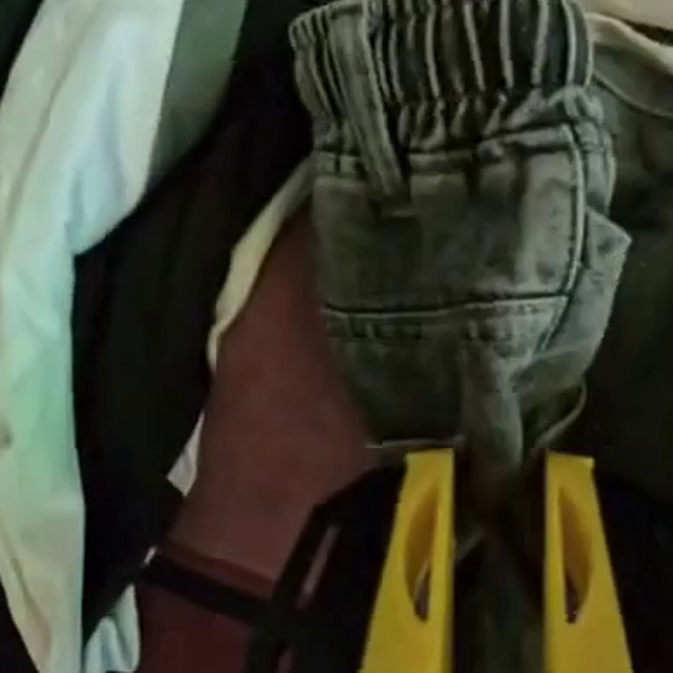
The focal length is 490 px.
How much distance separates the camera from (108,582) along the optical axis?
0.201 metres

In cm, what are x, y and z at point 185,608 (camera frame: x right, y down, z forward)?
(-8.1, 12.2, 21.1)

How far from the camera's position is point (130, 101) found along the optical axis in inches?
8.29

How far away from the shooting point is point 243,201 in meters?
0.225

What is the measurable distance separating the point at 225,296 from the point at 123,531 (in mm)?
113

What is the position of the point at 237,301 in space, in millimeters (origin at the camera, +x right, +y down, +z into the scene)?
(-46, -17, 231)

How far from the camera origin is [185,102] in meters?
0.227

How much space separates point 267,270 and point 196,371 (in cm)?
5.7

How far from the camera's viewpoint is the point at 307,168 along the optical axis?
0.777 ft

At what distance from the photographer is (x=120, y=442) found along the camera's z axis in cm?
20.7

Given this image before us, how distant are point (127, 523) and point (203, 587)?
0.151ft

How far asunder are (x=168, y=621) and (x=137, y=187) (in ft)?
0.669

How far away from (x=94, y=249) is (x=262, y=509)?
14.6 cm

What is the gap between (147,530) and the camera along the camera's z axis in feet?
0.672

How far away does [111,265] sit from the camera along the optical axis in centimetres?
23.4

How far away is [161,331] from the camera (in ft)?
0.702

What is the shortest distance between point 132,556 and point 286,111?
0.689 feet

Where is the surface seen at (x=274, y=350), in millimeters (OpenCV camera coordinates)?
(-28, 5, 223)
